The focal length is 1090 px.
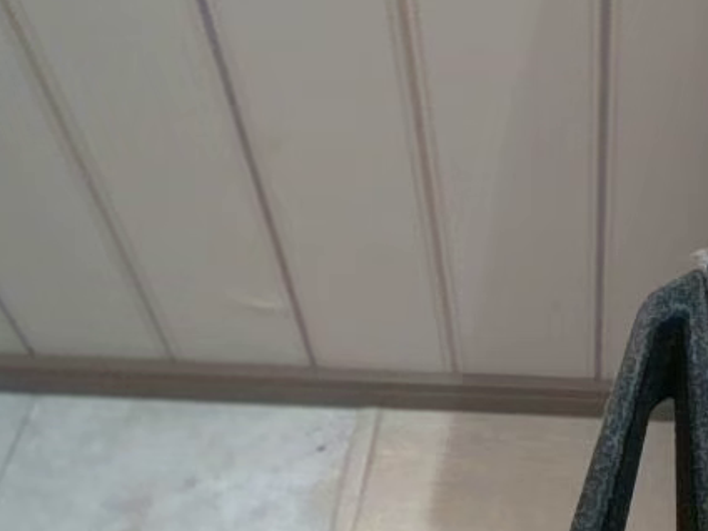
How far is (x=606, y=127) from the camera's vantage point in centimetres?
73.4

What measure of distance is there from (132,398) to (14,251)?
0.180 m

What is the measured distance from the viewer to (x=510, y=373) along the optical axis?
986 mm

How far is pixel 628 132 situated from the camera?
735 mm

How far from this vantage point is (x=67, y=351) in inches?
44.02

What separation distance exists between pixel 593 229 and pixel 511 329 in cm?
15.3

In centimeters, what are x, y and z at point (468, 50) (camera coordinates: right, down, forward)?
(7.5, -13.8, 71.6)

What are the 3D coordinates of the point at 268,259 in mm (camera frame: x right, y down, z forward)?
(-65, -4, 937)

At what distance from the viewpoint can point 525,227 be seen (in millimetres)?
832

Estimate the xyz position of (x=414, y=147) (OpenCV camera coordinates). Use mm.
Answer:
(46, -83, 794)

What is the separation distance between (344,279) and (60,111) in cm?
24.3

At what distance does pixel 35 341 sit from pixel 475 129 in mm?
541

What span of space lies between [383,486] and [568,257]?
0.280 meters

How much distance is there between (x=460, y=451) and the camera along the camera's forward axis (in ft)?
3.227

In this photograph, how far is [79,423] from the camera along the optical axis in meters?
1.093

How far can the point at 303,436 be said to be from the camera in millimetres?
1031

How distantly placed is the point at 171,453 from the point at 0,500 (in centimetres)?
15.1

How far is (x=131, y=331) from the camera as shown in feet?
3.508
